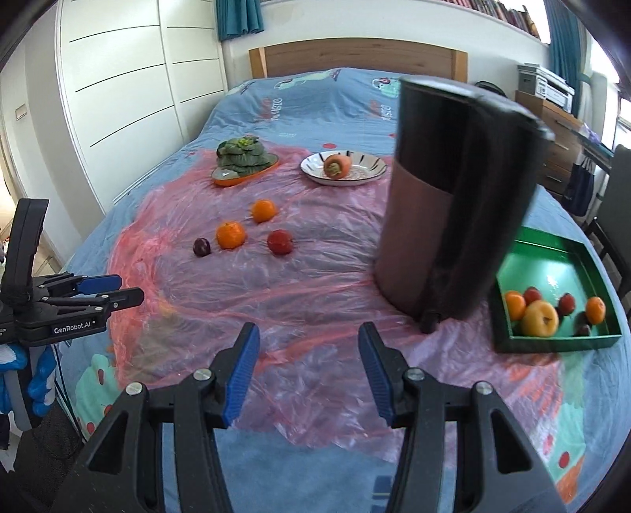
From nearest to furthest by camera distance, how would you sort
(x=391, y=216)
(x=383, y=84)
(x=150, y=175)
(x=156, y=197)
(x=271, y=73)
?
(x=391, y=216) → (x=156, y=197) → (x=150, y=175) → (x=383, y=84) → (x=271, y=73)

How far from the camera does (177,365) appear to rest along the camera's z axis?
0.227 metres

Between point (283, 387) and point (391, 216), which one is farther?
point (391, 216)

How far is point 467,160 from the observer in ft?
0.403

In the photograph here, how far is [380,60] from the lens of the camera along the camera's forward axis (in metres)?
1.144

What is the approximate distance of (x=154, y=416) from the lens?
2.29 inches

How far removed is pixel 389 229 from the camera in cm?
24.7

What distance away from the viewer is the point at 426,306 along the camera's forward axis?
0.762 feet

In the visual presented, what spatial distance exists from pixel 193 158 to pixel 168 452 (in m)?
0.842

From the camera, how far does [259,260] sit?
1.097 ft

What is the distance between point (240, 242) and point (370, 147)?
0.488 metres

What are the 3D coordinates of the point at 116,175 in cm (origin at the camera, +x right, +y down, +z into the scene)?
(-92.4, -43.1, 84.3)

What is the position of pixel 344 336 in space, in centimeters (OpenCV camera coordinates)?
(3.7, 7.1, 23.4)

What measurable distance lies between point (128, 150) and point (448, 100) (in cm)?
133.0

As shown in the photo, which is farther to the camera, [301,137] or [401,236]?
[301,137]

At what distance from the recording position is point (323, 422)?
0.591ft

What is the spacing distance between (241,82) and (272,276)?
1.966m

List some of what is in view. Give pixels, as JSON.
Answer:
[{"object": "green tray", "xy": [584, 253]}, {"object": "yellow apple", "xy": [540, 318]}]
